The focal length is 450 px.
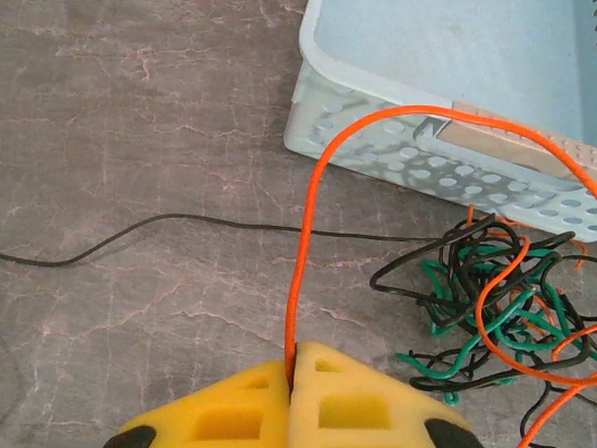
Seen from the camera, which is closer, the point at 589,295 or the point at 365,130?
the point at 365,130

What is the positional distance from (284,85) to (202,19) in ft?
0.216

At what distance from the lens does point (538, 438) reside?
22.4 centimetres

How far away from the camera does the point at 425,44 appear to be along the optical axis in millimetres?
295

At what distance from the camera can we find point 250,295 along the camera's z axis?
0.704 ft

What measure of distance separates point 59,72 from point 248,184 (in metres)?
0.119

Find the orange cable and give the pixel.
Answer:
(303,251)

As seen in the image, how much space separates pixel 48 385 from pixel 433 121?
0.625 ft

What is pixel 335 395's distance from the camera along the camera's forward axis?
0.224ft

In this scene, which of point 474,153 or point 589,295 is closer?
point 474,153

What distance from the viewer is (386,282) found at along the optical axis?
0.233 metres

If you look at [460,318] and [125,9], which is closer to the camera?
[460,318]

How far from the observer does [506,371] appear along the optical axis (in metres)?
0.215

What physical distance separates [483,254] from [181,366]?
152 mm

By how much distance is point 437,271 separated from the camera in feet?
0.787

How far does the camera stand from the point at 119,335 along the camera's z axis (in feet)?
0.640

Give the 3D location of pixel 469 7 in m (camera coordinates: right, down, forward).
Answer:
(0.124, -0.157, 0.319)

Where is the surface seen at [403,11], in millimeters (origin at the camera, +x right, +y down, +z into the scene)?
(73, -146, 302)

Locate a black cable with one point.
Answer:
(153, 219)
